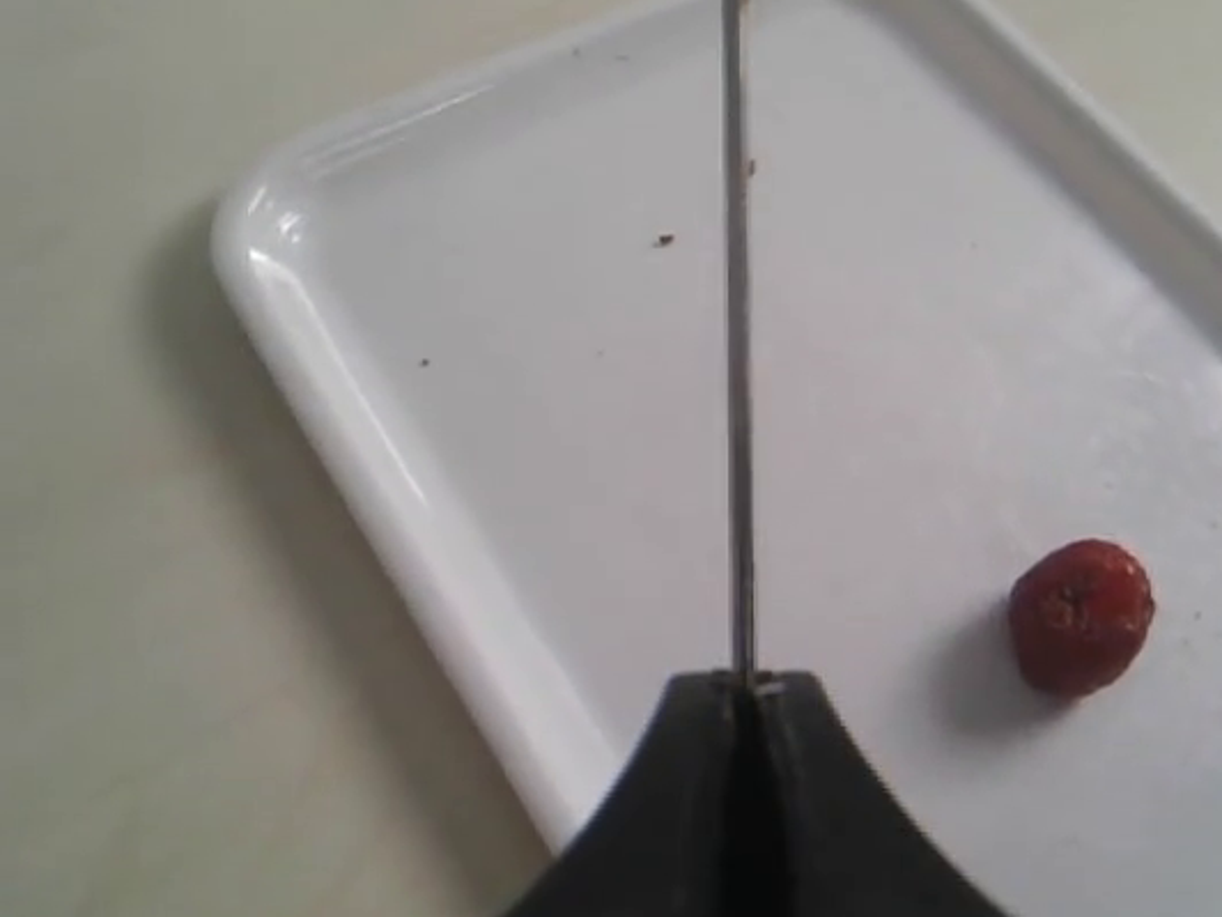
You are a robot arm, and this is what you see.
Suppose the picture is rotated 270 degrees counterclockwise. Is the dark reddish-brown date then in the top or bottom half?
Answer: bottom
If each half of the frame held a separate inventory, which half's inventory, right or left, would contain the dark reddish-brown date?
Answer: right
